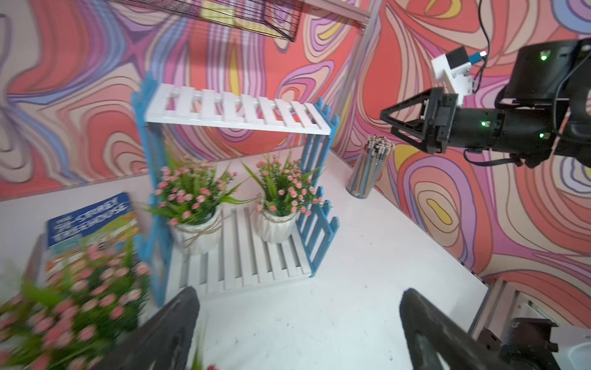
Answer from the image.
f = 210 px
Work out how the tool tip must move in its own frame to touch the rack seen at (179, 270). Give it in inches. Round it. 9 in to the left, then 9 in down, then 8 in forward.
